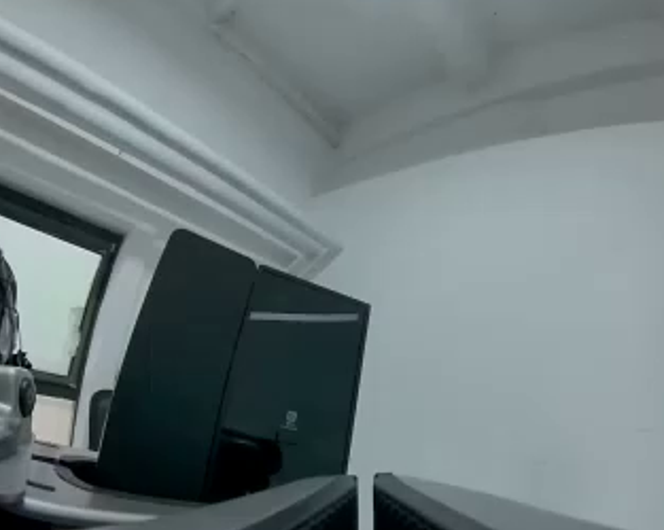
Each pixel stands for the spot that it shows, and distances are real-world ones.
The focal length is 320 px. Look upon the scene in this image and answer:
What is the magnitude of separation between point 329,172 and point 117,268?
158.0 cm

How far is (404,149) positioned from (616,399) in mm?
1796

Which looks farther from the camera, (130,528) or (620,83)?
(620,83)

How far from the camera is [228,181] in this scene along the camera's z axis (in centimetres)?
147.9

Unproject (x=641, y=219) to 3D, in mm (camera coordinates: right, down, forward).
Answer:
(1212, -233, 954)

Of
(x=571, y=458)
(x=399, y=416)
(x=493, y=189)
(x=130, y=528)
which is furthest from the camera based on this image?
(x=493, y=189)

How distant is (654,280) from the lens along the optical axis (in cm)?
85.4

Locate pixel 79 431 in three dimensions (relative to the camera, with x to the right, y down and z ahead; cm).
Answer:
(-127.4, 76.3, 123.6)

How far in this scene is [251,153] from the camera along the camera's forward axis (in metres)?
2.017

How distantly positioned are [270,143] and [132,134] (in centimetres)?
105.9

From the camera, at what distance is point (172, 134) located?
123.2cm

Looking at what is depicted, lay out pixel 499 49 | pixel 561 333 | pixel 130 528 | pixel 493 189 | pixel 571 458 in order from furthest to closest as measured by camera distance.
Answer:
pixel 499 49 > pixel 493 189 > pixel 561 333 > pixel 571 458 > pixel 130 528

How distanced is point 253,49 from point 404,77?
3.435 feet

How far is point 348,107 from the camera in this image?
2439mm

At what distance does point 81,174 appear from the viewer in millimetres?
1307

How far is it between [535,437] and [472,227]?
0.958 meters

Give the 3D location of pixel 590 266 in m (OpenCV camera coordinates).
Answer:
(1.007, -0.030, 1.033)

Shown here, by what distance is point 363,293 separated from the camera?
1.688 m

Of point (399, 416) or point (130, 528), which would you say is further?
point (399, 416)

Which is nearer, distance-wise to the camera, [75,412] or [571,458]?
[571,458]

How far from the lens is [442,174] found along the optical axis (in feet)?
5.479

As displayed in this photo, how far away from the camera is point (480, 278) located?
1.314 meters

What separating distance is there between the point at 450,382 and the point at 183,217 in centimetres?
157.7
